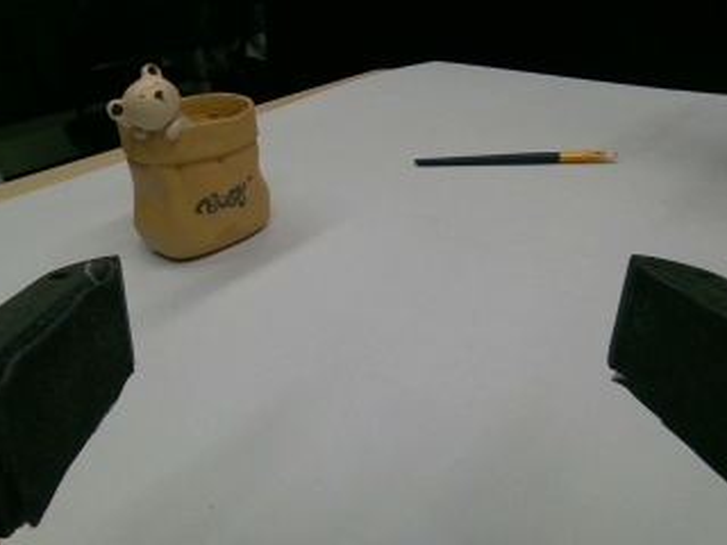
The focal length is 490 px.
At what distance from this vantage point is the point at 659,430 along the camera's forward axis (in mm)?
185

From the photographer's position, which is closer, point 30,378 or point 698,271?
point 30,378

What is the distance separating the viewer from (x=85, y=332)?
76mm

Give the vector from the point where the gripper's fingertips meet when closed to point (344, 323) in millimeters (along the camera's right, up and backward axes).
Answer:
(-13, -23, -126)

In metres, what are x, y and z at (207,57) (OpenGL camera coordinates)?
(-0.538, 0.741, -1.667)

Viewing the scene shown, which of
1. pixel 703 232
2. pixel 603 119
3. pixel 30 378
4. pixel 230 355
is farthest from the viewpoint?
pixel 603 119

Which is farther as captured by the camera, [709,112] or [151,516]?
[709,112]

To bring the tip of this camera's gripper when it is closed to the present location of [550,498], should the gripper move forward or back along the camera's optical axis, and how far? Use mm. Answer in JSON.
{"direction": "forward", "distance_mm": 51}

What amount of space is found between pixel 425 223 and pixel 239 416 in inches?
6.98

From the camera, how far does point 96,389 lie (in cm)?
7.9

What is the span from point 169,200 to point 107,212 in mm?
113

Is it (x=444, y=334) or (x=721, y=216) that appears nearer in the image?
(x=444, y=334)

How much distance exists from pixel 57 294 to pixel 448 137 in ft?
1.350

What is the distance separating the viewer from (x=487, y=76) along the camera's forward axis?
2.063 ft

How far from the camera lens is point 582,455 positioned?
0.579 ft

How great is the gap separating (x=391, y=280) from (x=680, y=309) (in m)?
0.189

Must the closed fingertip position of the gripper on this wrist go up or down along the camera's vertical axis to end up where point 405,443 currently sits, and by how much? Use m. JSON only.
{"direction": "down", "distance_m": 0.061}

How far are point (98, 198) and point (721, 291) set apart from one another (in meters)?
0.391

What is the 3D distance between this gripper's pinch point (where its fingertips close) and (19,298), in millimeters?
69

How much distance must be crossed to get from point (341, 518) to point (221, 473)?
0.151ft

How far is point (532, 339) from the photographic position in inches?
8.93

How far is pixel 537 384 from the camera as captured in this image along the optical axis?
0.669 feet

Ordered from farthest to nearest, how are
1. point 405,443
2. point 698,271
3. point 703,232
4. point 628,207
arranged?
1. point 628,207
2. point 703,232
3. point 405,443
4. point 698,271

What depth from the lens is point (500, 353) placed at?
0.220 metres

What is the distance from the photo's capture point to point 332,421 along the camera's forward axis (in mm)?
190

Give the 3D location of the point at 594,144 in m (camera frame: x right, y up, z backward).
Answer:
(0.192, 0.107, -0.422)

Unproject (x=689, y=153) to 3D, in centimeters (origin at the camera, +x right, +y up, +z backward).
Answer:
(25.5, 9.4, -39.9)
